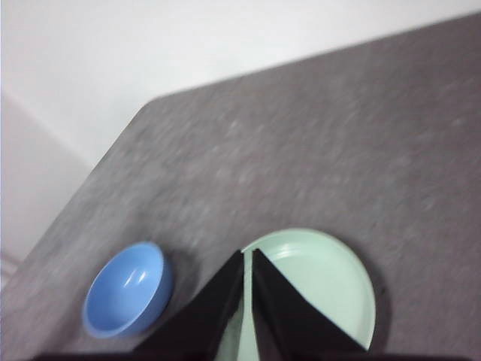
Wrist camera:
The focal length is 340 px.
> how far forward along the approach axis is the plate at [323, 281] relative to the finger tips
21 centimetres.
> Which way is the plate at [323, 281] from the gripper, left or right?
Right, judging by the image.
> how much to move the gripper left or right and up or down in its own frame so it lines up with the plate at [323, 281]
The gripper should go 9 centimetres to the right and 18 centimetres down.
